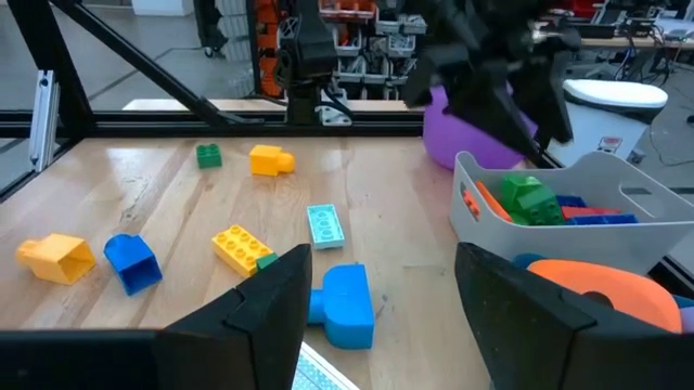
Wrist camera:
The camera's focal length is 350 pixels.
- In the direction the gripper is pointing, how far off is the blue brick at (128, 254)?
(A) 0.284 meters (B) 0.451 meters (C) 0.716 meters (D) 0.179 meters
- (D)
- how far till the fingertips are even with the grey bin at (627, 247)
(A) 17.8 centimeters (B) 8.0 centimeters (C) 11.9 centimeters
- (A)
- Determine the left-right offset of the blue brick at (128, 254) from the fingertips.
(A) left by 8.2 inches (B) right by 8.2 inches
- (A)
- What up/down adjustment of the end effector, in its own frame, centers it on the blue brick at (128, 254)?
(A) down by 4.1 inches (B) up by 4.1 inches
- (A)
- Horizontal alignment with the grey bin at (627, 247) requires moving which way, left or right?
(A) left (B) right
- (B)
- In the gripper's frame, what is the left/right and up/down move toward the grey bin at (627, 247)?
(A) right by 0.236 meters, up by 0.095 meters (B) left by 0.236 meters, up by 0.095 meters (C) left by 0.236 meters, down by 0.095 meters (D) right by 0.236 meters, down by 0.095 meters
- (D)
